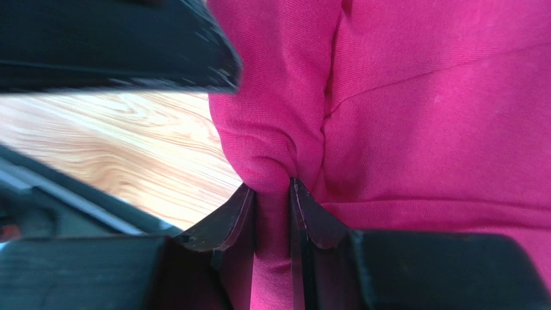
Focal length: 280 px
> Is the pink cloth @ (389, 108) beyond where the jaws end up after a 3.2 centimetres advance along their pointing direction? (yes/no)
No
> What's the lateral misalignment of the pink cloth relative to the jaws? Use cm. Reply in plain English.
The left/right gap between the gripper fingers and the pink cloth measures 5.6 centimetres right.
